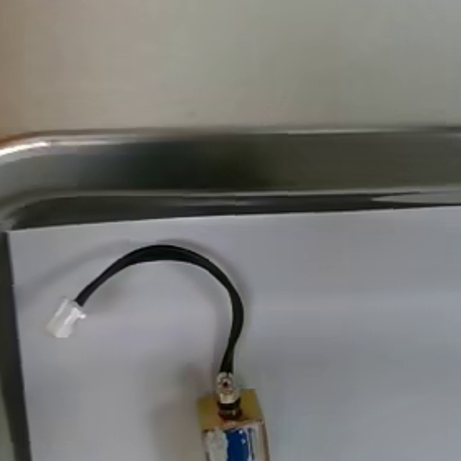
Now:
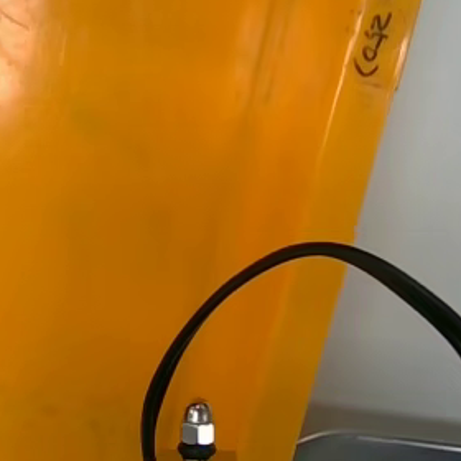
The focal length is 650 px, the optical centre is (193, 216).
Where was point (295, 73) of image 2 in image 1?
out of view
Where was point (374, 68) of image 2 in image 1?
out of view
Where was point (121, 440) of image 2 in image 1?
out of view
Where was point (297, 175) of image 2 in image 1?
out of view
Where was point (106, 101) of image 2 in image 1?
out of view
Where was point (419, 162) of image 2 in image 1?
out of view
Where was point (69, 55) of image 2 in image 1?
out of view
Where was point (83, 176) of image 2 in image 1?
out of view
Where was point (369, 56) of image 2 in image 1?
out of view
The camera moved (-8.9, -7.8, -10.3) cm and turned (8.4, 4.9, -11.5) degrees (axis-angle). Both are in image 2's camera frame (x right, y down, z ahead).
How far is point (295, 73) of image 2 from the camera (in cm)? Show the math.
Match in image 1: out of view, so can't triangulate
Depth by eye: about 19.0 cm
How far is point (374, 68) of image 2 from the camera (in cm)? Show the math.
Match in image 1: out of view, so can't triangulate
Depth by eye: about 16.0 cm
